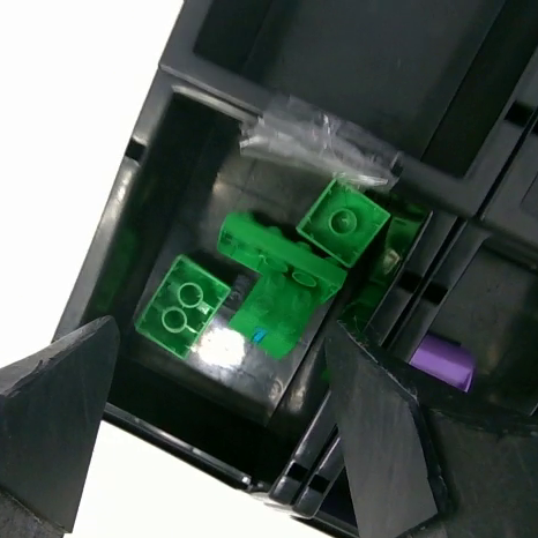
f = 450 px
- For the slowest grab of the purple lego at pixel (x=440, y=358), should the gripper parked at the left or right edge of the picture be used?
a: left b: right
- a
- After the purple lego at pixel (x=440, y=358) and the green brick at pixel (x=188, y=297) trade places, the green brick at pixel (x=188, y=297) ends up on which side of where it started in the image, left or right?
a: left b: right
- b
